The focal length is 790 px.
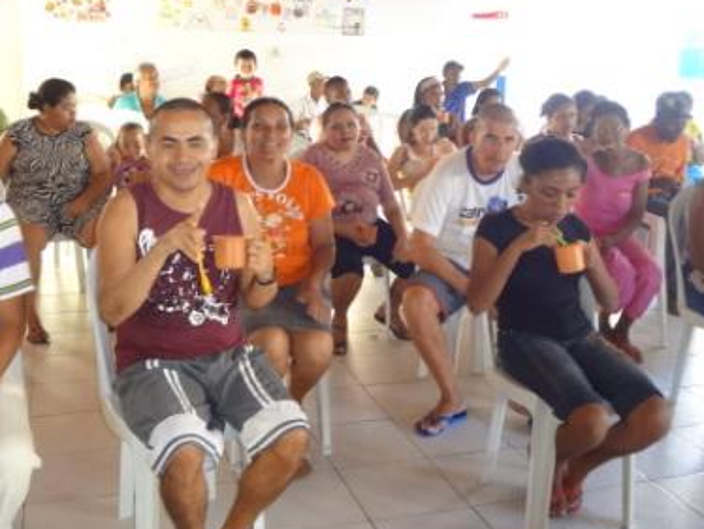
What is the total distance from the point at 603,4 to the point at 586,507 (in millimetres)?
6893

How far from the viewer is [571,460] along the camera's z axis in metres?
2.26

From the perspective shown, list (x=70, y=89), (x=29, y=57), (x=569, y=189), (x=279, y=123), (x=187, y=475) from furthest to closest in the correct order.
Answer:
(x=29, y=57), (x=70, y=89), (x=279, y=123), (x=569, y=189), (x=187, y=475)

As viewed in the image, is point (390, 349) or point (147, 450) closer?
point (147, 450)

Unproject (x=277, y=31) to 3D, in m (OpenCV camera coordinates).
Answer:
(-0.75, -2.36, 7.94)

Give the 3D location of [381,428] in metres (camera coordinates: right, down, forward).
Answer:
(0.10, 0.57, 2.80)

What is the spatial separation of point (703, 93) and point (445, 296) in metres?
5.63

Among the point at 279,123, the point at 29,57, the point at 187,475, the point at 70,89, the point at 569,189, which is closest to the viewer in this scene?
the point at 187,475

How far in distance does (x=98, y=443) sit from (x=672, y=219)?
221 cm

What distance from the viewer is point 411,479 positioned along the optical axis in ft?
8.11

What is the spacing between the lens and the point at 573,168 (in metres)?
2.18

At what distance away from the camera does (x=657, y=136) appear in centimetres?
449

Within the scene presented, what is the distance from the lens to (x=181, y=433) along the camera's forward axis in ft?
5.69

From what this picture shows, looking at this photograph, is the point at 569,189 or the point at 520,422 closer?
the point at 569,189

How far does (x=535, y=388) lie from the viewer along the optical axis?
2173 mm

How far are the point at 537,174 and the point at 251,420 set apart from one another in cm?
102

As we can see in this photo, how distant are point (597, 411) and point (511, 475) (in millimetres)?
561

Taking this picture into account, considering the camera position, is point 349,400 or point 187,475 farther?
point 349,400

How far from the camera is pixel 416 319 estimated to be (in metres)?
2.78

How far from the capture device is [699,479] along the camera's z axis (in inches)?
101

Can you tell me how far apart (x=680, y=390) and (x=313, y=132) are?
488cm

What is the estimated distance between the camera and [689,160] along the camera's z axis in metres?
4.82

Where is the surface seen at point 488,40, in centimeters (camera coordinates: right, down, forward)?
(150, -248, 884)
